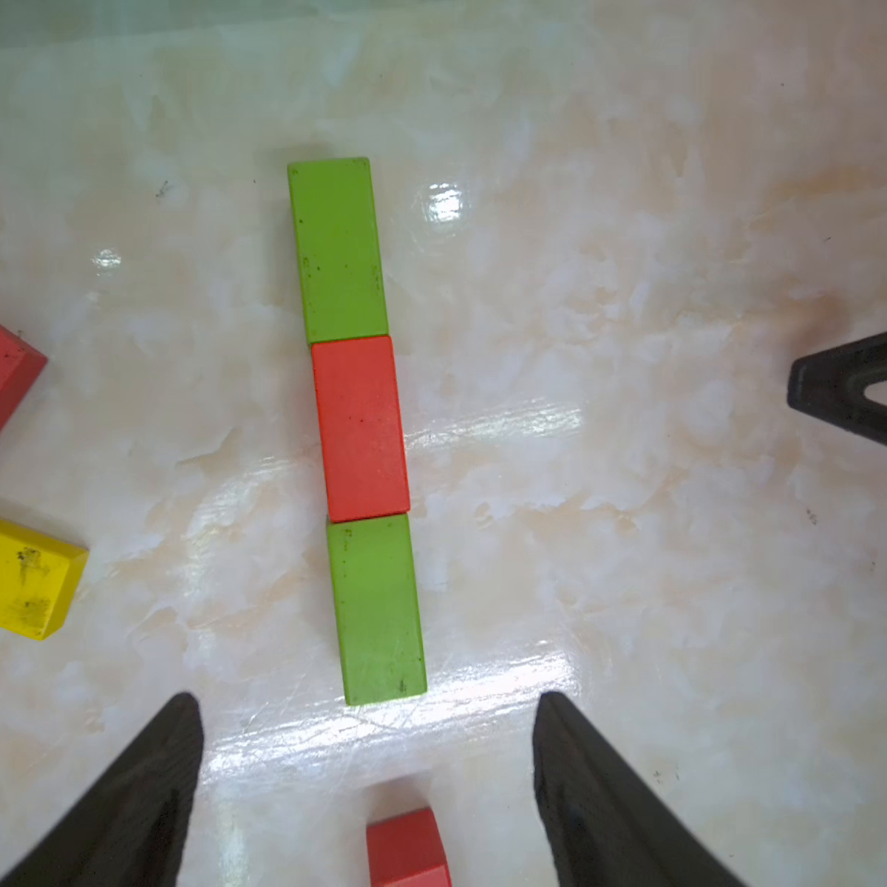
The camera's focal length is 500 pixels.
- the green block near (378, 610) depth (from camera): 6.9 inches
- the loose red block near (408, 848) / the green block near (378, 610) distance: 3.4 inches
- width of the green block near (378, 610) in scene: 1.2 inches
